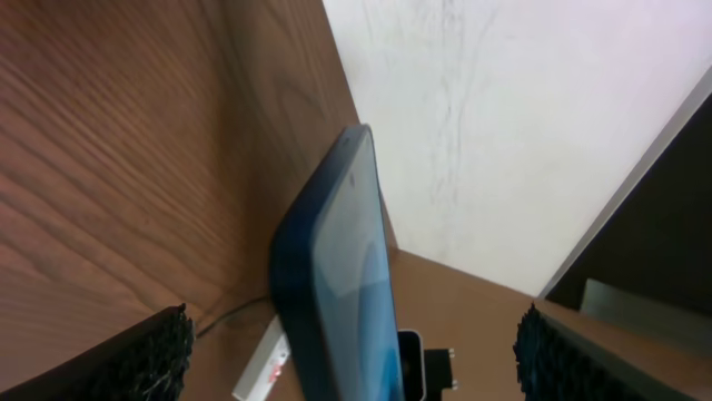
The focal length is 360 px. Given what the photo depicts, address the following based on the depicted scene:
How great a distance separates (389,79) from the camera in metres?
0.454

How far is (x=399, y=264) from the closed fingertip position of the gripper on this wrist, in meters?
0.883

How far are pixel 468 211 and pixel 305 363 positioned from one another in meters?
0.617

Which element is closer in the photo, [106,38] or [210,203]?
[106,38]

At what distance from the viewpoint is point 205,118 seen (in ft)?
0.997

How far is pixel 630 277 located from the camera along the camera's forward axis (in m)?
0.713

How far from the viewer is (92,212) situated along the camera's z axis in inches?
9.63

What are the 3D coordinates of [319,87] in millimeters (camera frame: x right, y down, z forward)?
(-47, -137, 438)

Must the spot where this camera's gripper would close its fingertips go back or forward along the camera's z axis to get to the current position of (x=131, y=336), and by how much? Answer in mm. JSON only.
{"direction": "back", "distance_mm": 22}

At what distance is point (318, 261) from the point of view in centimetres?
6.1

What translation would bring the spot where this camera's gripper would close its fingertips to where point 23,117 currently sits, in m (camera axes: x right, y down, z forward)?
(-0.184, -0.080, 0.102)

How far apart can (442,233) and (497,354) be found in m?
0.295

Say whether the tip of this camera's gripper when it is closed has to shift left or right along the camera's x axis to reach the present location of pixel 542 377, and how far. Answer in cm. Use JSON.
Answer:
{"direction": "right", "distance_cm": 4.4}

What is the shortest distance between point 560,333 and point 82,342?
1.059ft

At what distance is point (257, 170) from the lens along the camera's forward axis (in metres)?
0.383

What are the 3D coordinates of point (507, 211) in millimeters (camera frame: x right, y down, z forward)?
(244, 16, 591)

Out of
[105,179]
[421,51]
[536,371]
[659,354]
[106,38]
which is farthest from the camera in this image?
[659,354]

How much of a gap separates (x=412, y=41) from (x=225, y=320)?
0.373m

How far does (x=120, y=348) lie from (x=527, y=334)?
0.299ft

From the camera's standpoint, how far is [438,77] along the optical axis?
0.416 metres

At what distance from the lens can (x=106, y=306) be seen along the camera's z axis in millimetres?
275

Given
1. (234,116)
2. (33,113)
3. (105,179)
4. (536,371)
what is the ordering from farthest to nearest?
(234,116)
(105,179)
(33,113)
(536,371)

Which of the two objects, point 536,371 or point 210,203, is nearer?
point 536,371

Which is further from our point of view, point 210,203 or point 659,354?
point 659,354

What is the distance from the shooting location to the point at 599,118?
1.203 ft

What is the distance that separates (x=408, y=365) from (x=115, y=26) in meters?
0.277

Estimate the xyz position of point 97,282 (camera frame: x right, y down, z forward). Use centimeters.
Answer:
(-19.2, 6.0, 26.3)
